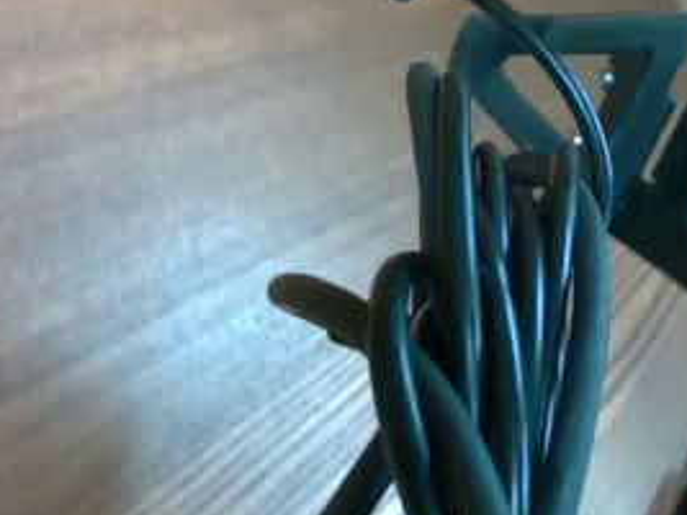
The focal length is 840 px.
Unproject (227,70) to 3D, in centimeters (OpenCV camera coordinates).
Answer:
(-4.7, -7.9, 37.6)

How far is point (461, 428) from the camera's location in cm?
7.9

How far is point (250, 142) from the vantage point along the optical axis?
37.0 cm

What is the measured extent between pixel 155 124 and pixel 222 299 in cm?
7.1

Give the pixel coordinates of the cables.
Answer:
(492, 384)

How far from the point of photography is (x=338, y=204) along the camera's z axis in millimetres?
392

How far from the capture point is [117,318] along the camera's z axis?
30.2cm

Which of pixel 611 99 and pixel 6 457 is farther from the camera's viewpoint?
pixel 6 457

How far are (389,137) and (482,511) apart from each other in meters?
0.37

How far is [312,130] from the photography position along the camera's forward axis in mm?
398

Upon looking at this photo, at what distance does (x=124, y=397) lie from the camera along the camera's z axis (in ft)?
0.96

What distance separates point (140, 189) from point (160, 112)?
0.118ft

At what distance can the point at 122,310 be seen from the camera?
30.4cm

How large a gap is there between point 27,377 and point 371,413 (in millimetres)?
139

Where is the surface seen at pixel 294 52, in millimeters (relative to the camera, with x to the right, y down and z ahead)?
(-21, -95, 408)

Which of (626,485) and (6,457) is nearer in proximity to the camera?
(6,457)

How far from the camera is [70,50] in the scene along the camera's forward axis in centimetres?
33.0
